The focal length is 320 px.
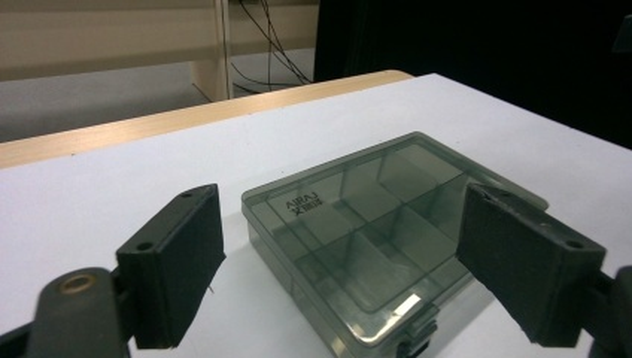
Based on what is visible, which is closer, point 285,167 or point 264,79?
point 285,167

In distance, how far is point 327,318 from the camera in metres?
0.17

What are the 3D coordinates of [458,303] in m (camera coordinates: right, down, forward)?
(0.099, 0.086, 0.224)

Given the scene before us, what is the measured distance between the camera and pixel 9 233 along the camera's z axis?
240 mm

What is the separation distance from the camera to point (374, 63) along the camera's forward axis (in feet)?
4.55

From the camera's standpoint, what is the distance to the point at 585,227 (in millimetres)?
299

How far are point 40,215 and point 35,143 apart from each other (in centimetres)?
16.9

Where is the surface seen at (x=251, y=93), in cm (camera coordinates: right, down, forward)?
(-37.5, -49.5, 186.4)

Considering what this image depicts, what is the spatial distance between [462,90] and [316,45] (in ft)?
3.29

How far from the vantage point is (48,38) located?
1.13 metres

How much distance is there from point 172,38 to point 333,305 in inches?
58.34

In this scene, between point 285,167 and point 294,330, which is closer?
point 294,330

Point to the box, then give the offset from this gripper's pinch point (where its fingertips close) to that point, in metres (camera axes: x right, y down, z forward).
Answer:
[373,230], offset (0.032, 0.029, 0.120)

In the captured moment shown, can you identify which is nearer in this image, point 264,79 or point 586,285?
point 586,285

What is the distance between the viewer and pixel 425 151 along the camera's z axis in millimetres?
307

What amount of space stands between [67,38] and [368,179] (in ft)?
4.60

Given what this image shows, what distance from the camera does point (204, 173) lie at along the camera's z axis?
12.47 inches

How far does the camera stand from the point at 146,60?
4.422 ft
